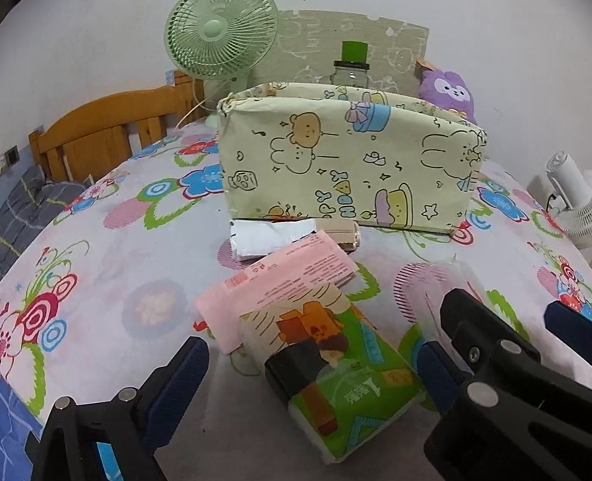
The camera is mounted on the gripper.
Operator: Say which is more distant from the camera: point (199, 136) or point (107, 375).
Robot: point (199, 136)
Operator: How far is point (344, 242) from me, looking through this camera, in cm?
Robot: 17.6 cm
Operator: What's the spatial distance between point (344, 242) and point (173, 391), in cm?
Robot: 13.7 cm
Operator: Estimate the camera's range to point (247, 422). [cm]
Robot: 9.4 cm
